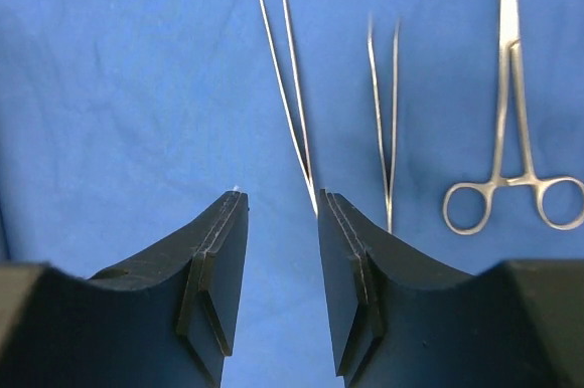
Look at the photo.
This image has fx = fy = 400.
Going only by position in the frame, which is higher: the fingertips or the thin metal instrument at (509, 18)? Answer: The thin metal instrument at (509, 18) is higher in the frame.
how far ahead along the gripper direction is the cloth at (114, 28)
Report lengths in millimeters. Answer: Something like 111 millimeters.
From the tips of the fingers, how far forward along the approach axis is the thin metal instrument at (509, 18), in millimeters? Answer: 85 millimeters along the approach axis.
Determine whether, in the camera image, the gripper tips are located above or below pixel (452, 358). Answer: In the camera image, the gripper tips are above pixel (452, 358).
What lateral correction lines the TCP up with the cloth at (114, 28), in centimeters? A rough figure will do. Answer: My estimate is 9 centimeters to the left.
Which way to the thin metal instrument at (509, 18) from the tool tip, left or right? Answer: For the thin metal instrument at (509, 18), it's right.
